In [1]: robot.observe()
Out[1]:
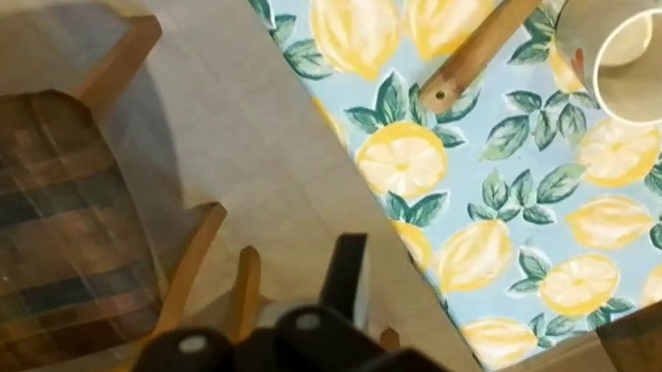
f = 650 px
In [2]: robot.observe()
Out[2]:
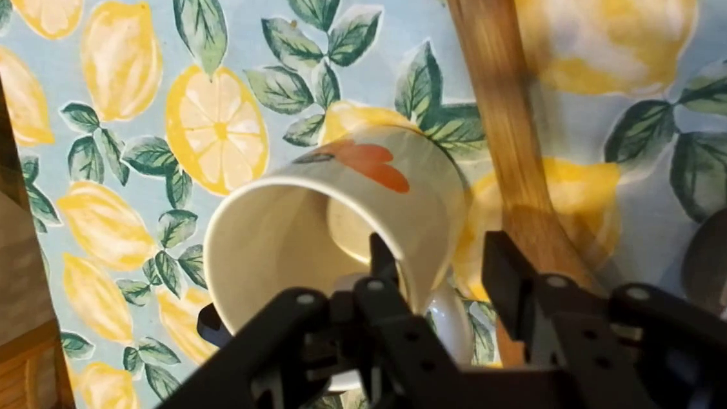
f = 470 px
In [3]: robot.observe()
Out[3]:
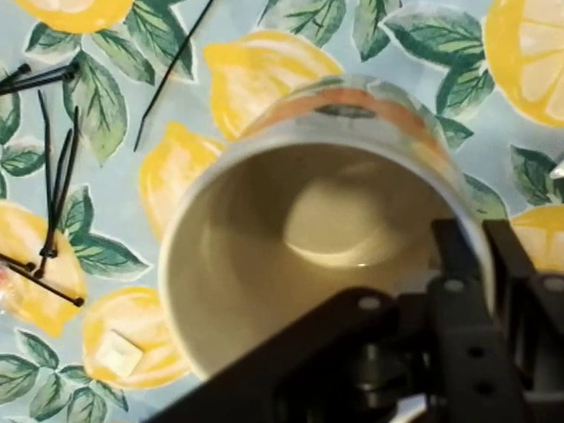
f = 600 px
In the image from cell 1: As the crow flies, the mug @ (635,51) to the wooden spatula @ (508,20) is 10.0 cm.
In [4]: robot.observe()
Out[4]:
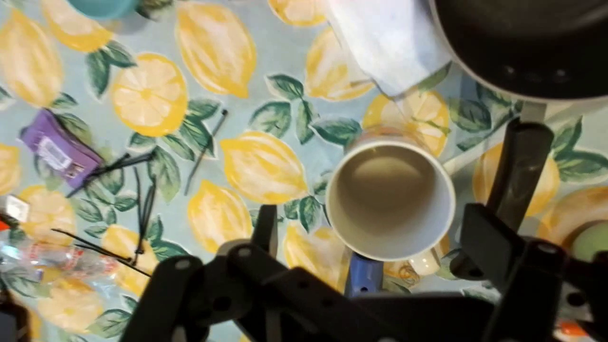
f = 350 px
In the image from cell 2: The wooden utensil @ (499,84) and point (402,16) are 5.3 cm apart.
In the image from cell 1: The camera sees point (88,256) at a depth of 99.0 cm.
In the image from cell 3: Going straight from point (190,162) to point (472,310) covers 24.4 cm.
